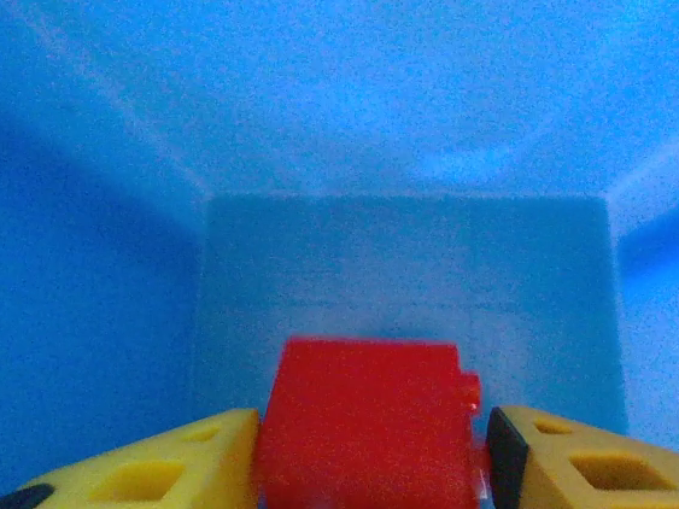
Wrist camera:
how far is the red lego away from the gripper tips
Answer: I estimate 0.8 inches.
